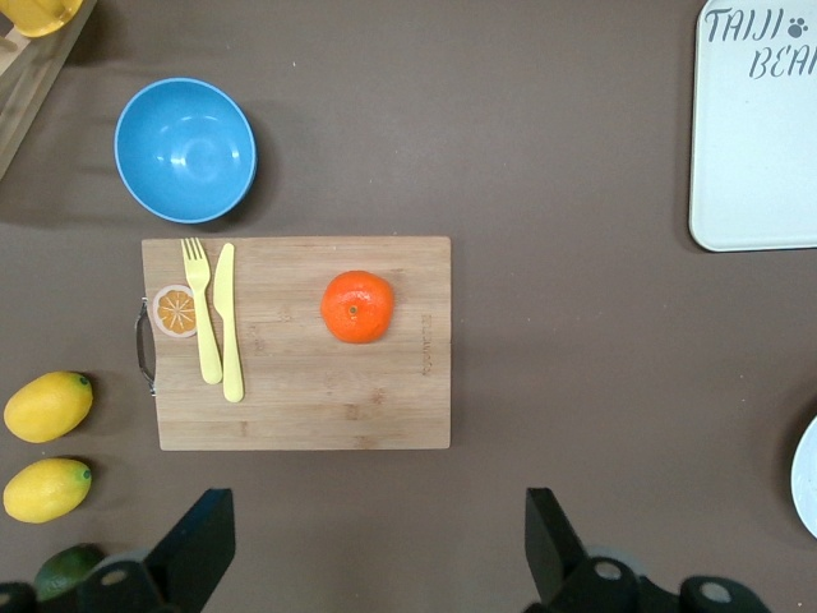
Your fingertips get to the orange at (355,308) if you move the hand 1.8in to the left, 1.5in up and 12.7in forward.
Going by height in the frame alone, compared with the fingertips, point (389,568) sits lower.
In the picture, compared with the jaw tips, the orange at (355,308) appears higher.
